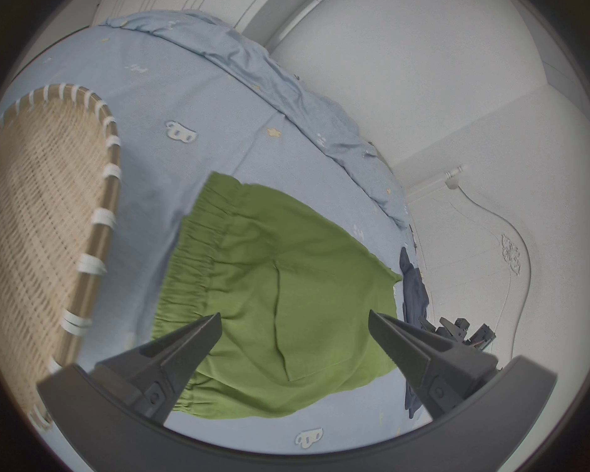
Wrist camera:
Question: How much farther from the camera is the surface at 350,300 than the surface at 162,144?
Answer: About 98 millimeters.

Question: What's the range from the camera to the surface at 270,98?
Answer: About 343 millimeters.

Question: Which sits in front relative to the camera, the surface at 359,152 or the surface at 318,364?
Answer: The surface at 318,364.

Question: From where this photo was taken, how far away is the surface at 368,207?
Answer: About 518 millimeters.

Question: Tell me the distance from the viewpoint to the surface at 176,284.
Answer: About 88 millimeters.

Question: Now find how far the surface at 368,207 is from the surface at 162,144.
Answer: About 557 millimeters.

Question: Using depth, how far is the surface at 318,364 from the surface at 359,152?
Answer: About 599 millimeters.

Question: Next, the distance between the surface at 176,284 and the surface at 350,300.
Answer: About 238 millimeters.

